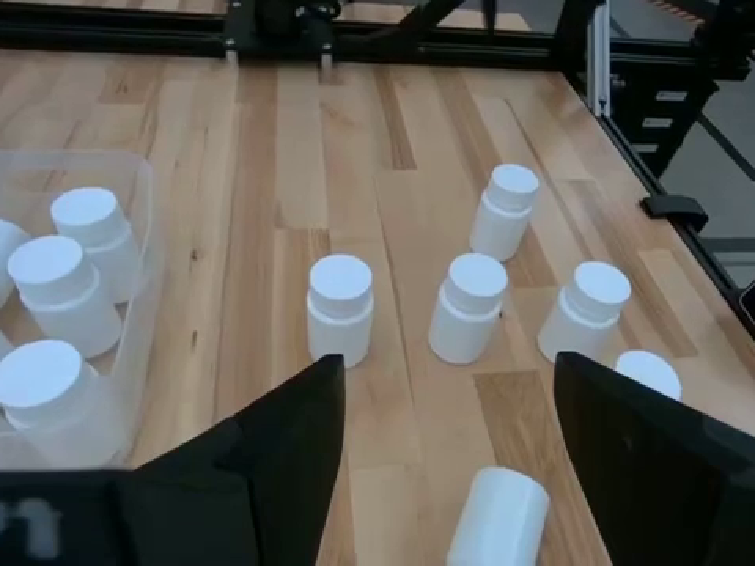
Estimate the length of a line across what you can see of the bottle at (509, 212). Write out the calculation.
Real span ≈ 3.8 cm
Edge pixels: (480, 204), (529, 218)
Apparent span = √((529 − 480)² + (218 − 204)²) = 51 px
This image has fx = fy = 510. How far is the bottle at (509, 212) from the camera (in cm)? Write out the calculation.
Distance = focal length × real span ÷ apparent span = 510 × 3.8 ÷ 51 = 38.0 cm
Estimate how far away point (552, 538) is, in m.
0.277
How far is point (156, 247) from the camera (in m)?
0.365
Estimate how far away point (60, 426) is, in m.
0.228
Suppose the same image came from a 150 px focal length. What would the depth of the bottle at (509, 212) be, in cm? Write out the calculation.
Distance = focal length × real span ÷ apparent span = 150 × 3.8 ÷ 51 = 11.2 cm
